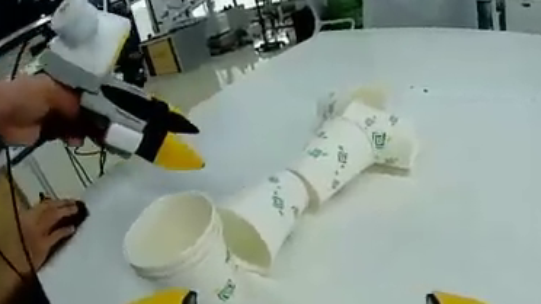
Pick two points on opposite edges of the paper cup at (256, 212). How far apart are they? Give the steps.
True size ≈ 5.8 cm
Opposite edges: (232, 198), (289, 232)
Apparent size = √((289 − 232)² + (232 − 198)²) = 66 px
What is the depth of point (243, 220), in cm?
23.6
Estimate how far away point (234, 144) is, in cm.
49.0
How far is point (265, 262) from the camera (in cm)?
25.2
